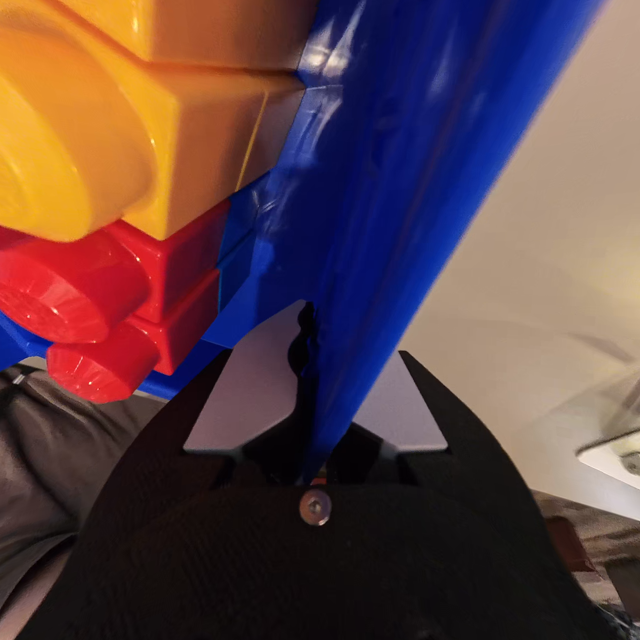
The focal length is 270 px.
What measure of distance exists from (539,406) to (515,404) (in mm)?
25

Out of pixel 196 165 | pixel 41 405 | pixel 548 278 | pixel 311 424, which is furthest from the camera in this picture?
pixel 41 405

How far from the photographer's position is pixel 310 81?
0.334 ft

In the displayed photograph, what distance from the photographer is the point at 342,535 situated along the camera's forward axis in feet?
0.153

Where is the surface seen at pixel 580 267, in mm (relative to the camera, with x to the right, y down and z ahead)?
(205, -41, 212)

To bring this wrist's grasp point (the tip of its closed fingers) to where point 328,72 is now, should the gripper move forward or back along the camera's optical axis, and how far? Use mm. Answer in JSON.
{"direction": "back", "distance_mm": 46}

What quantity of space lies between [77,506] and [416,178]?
0.568 meters

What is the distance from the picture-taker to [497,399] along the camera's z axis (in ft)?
1.061

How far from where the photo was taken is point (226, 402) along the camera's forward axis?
0.076 metres

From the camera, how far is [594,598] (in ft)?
10.413

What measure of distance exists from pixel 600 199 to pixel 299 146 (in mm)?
208

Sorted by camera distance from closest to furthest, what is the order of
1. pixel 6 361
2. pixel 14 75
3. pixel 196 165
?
pixel 14 75 < pixel 196 165 < pixel 6 361

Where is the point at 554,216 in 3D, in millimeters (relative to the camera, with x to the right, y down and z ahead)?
(167, -74, 191)

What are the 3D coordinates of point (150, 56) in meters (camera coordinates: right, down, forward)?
(-0.030, -0.046, 0.047)

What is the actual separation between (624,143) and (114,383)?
0.289 metres

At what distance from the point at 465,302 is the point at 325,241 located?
0.549ft

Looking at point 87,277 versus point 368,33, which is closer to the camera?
point 87,277

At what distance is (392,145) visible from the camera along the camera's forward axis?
0.058 meters

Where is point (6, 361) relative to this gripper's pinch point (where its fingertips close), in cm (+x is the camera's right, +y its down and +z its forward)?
(-20.8, 3.4, 3.4)

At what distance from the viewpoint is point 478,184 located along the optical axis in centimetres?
3.3

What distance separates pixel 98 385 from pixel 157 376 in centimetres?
11.8

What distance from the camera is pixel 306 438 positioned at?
0.084 meters

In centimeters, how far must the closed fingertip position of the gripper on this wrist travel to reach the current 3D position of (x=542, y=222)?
18.1

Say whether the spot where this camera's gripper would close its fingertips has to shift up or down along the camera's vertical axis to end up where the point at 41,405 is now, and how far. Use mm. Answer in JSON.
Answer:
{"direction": "down", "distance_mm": 141}

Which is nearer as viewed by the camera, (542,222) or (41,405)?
(542,222)

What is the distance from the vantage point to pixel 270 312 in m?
0.182
